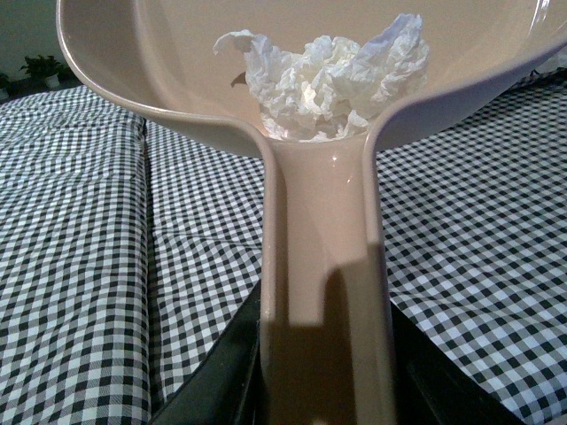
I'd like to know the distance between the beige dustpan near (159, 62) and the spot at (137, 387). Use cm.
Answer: 32.4 centimetres
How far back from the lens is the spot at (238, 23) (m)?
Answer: 0.182 metres
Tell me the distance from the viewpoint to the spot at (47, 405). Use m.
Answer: 0.338 metres
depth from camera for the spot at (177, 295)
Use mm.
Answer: 518 millimetres
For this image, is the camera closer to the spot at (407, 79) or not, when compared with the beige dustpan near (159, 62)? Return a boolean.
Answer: true
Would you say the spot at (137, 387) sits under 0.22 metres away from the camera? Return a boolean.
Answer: false
